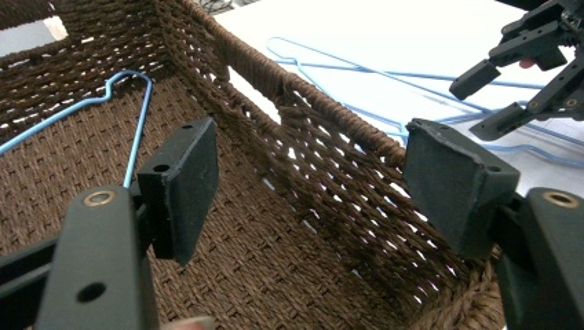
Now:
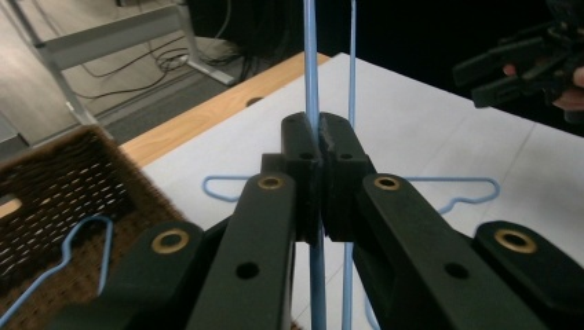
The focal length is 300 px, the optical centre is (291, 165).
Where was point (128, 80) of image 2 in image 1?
hidden
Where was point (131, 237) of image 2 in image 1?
[170, 96]
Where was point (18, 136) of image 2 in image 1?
hidden
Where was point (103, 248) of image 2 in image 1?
[142, 101]
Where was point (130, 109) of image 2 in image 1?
hidden
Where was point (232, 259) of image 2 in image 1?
on the gripper
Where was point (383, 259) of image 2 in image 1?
on the gripper
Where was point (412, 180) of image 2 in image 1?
hidden
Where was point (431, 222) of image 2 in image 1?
on the gripper
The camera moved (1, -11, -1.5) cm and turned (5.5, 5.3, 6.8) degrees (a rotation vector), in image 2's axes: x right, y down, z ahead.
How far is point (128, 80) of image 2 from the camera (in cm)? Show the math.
Same point in image 1: hidden, so can't triangulate
Depth by eye ≈ 188.6 cm
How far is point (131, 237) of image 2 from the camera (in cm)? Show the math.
Same point in image 1: (170, 96)
Lens distortion: small
With the camera's turn undone = (170, 96) rotated by (-5.5, -5.3, -6.8) degrees = (133, 140)
Parallax in y = 140 − 237 = -97 px
Pixels from centre = 140 − 165 = -25 px
Depth = (focal length × move down − pixels from centre × move ahead) / parallax = (300 × (-11) − (-25) × (-1.5)) / (-97) = (-3300 − 37.5) / (-97) = -3337.5 / (-97) = 34.4 cm
